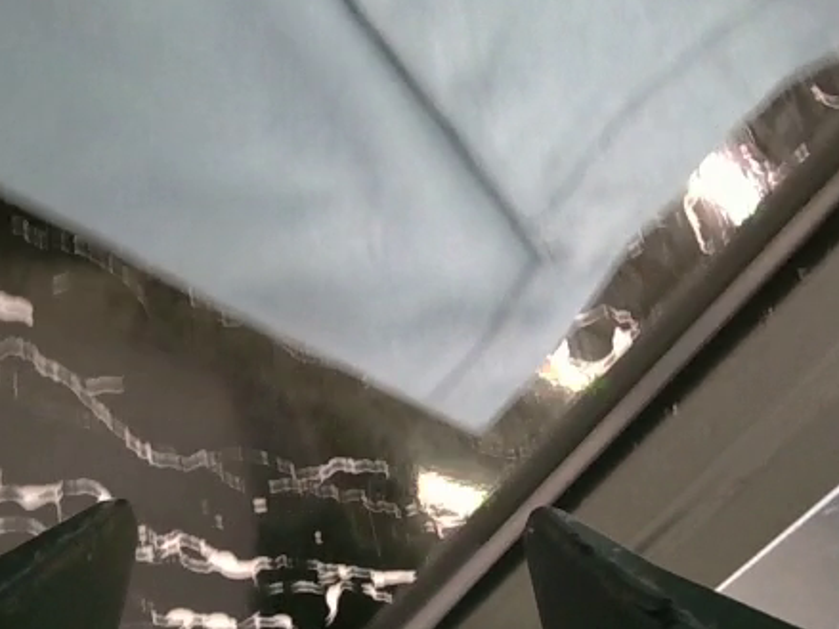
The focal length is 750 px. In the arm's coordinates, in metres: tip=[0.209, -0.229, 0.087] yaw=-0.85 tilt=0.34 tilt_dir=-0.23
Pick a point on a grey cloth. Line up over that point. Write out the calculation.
Grey cloth: pixel (398, 161)
Going straight down, the gripper lands at: (255, 322)
Gap right in the image ~ 0.041 m
Gap up in the image ~ 0.042 m
Image right, in the arm's axes = (cos(yaw), sin(yaw)) = (cos(-0.85), sin(-0.85)) = (0.660, -0.751)
Image up, in the arm's axes = (-sin(yaw), cos(yaw)) = (0.751, 0.660)
Move = gap right * image right + gap up * image up = 0.041 * (0.660, -0.751) + 0.042 * (0.751, 0.660) = (0.059, -0.003) m
New position = tip + move = (0.209, -0.229) + (0.059, -0.003) = (0.268, -0.232) m
Length of the move = sqrt(0.059**2 + (-0.003)**2) = 0.059 m
Lined up before moving (within 0.02 m)? 0.059 >= 0.02, so no
